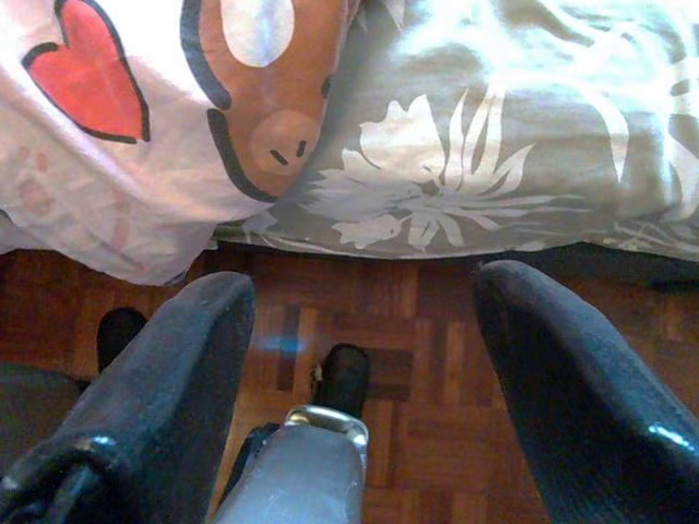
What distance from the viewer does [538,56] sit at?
0.267 m

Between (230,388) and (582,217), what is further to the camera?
(582,217)

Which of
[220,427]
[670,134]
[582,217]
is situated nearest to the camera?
[220,427]

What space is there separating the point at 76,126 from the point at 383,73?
17.4 cm

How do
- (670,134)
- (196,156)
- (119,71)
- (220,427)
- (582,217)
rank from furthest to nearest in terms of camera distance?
(582,217) > (670,134) > (196,156) > (119,71) > (220,427)

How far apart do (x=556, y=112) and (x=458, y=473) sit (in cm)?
57.8

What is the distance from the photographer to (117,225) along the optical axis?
11.33 inches

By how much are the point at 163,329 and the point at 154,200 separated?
22.0 cm

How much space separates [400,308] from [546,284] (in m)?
0.608

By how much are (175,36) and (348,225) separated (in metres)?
0.224

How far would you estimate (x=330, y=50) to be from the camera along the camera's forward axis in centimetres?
22.3

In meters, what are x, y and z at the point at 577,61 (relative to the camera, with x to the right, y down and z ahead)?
(0.143, -0.123, 0.270)

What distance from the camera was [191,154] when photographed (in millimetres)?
244

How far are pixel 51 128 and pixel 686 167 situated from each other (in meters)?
0.395

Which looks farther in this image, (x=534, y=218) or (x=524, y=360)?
(x=534, y=218)

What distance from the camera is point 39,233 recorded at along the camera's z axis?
0.295 metres

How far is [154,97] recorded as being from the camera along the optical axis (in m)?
0.222

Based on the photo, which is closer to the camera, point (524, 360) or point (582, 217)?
point (524, 360)

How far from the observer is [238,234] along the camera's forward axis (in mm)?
434

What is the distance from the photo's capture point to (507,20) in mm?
263

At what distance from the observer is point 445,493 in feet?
2.178

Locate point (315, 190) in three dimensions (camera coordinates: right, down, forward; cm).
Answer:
(-2.5, -5.0, 32.2)

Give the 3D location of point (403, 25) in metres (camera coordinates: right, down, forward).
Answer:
(0.032, -0.137, 0.255)
